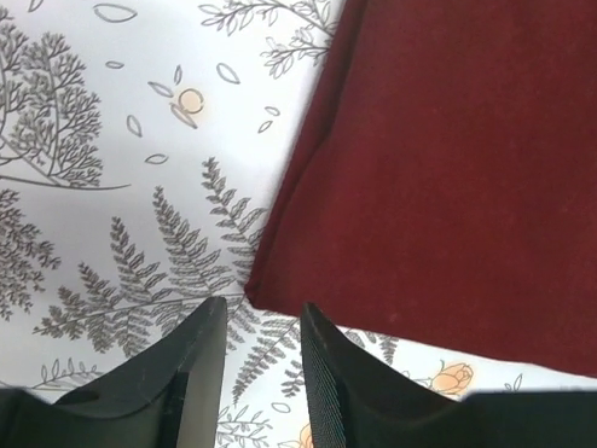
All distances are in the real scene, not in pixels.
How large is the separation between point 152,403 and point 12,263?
115 millimetres

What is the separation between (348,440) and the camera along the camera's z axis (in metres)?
0.057

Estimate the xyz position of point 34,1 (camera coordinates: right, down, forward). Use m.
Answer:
(-0.073, -0.062, 0.129)

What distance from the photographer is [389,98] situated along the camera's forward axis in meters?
0.159

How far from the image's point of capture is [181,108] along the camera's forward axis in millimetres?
147

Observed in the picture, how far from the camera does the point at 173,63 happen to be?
5.61 inches

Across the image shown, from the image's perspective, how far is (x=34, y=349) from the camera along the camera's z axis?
0.165 m

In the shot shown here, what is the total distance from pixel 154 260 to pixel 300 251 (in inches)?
2.05

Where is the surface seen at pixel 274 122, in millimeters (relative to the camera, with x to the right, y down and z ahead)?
(-8, -33, 155)

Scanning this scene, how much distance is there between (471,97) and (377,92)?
31mm

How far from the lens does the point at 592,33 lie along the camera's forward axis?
0.530 feet

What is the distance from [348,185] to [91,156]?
8.6 cm

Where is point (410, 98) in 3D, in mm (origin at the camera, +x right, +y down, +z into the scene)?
(36, -41, 159)

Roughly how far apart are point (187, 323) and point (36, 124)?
3.11 inches

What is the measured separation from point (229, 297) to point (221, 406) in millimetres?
51

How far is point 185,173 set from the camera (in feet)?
0.507

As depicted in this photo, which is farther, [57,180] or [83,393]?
[57,180]

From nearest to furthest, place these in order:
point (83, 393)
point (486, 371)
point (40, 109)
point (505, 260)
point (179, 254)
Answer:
point (83, 393) → point (40, 109) → point (179, 254) → point (505, 260) → point (486, 371)

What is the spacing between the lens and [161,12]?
5.41 inches

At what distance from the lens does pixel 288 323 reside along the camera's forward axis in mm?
183

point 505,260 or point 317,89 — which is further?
point 505,260

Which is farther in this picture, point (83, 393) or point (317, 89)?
point (317, 89)

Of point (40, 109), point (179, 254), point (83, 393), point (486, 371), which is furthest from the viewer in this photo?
point (486, 371)
